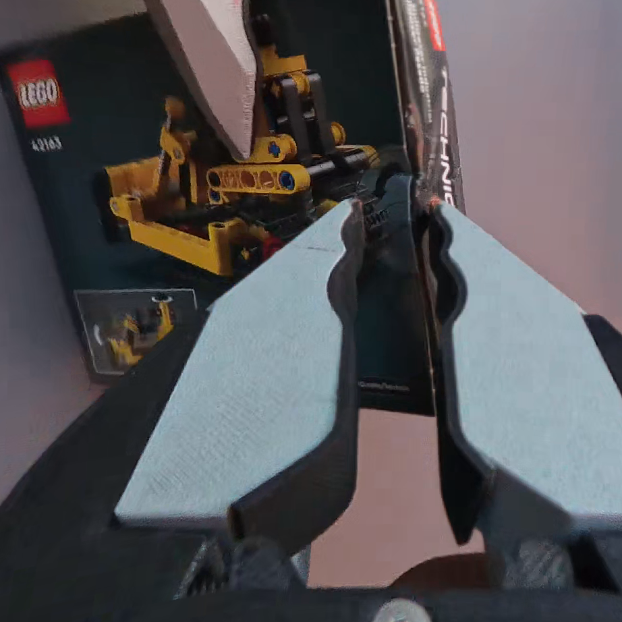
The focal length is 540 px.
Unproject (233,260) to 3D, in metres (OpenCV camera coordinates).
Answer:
(-0.022, -0.016, 0.172)

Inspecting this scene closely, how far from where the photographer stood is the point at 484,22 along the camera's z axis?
0.25 metres

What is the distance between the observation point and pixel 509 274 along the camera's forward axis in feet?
0.33

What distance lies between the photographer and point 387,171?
13.6 centimetres

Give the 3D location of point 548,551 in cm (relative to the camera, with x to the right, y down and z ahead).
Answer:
(2.7, 2.6, 5.9)

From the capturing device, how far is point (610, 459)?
0.219 feet

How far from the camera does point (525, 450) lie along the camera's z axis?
0.07 meters

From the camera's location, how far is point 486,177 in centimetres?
27.3

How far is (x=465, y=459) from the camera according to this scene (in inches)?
2.76

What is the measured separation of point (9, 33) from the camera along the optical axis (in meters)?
0.21

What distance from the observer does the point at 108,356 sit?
0.764ft
